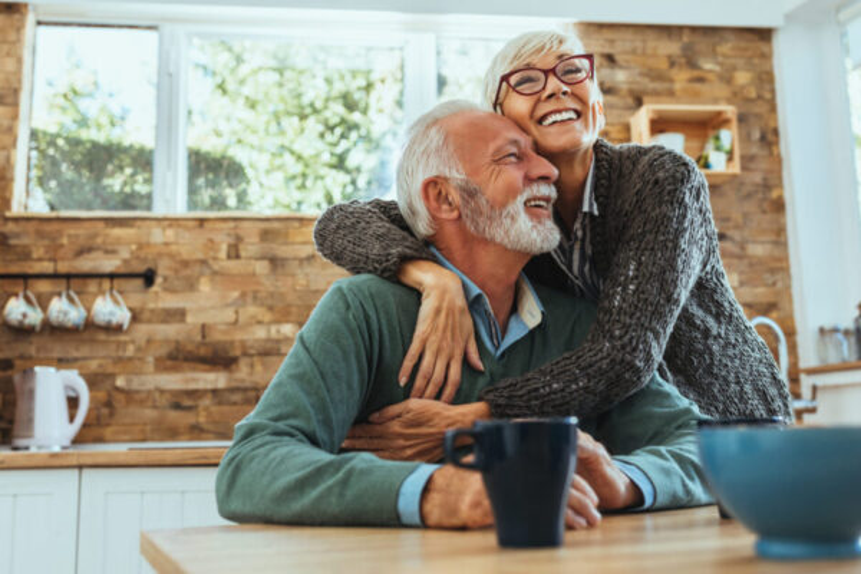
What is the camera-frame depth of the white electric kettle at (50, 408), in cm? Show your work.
Edge pixels: (50, 366), (50, 450)
True span across the line of sight ≈ 29.0 cm
Span in the image = 450 − 366 = 84 px
Focal length ≈ 890 px
Depth = focal length × true span / span in the image = 890 × 29.0 / 84 = 307.3 cm
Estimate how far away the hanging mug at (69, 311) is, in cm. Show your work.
Edge pixels: (45, 314), (87, 314)
True span across the line of sight ≈ 15.4 cm
Span in the image = 87 − 45 = 42 px
Depth = focal length × true span / span in the image = 890 × 15.4 / 42 = 326.3 cm
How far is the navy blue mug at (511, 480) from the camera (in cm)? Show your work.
Edge pixels: (445, 460), (576, 460)
True span across the line of sight ≈ 9.5 cm
Span in the image = 576 − 445 = 131 px
Depth = focal length × true span / span in the image = 890 × 9.5 / 131 = 64.5 cm
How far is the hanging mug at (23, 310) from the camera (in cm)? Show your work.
Edge pixels: (24, 288), (24, 330)
True span across the line of sight ≈ 15.3 cm
Span in the image = 330 − 288 = 42 px
Depth = focal length × true span / span in the image = 890 × 15.3 / 42 = 324.2 cm
